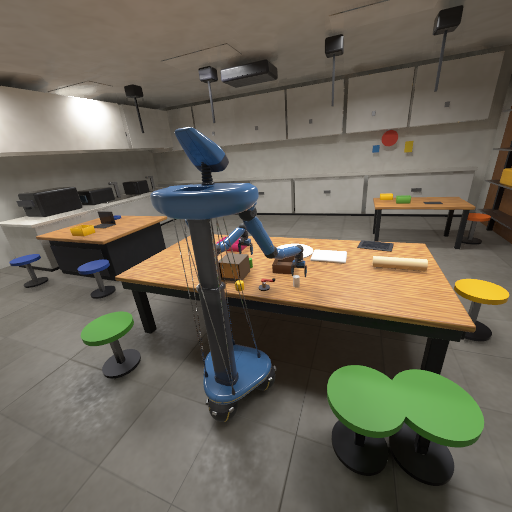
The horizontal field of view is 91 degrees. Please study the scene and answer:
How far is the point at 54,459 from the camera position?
1726 mm

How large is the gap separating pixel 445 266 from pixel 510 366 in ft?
6.49

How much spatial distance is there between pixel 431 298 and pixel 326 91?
5.90 meters

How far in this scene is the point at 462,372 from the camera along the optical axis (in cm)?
208.6

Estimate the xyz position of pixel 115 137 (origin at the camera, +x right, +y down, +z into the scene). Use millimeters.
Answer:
(-3358, -2833, 5964)

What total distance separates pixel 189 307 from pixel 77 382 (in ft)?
4.46

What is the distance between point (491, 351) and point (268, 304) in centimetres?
210.0

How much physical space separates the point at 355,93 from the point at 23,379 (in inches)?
293.93

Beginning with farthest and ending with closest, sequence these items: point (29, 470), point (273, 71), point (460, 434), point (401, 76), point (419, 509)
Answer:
point (401, 76), point (273, 71), point (29, 470), point (419, 509), point (460, 434)

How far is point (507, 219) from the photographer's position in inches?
165.97

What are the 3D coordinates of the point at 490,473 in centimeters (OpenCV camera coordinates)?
(137.1, 127.1, 145.8)

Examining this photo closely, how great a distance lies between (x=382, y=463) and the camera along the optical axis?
1497 millimetres

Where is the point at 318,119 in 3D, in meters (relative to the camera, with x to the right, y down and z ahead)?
(1.551, -3.388, 6.194)

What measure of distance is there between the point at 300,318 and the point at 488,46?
21.807ft

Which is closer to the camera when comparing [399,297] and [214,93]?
[399,297]

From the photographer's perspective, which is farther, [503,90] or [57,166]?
[57,166]

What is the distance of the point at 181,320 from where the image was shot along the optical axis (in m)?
3.07

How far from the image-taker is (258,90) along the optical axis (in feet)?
22.43

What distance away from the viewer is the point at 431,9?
3.27 metres

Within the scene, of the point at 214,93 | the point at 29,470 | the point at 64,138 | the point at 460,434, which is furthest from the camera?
the point at 214,93

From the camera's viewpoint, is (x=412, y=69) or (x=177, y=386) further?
(x=412, y=69)

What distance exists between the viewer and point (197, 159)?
4.645ft

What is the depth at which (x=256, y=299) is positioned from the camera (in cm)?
201.2
